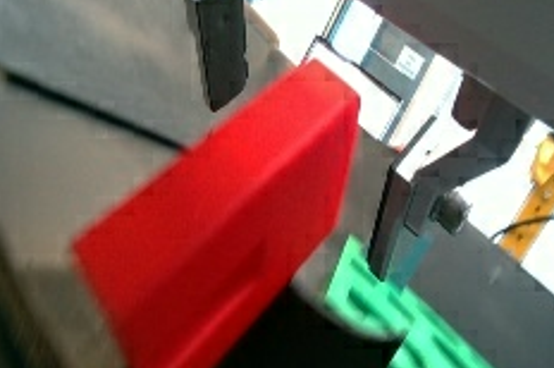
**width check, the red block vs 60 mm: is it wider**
Yes.

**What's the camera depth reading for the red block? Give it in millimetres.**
98 mm.

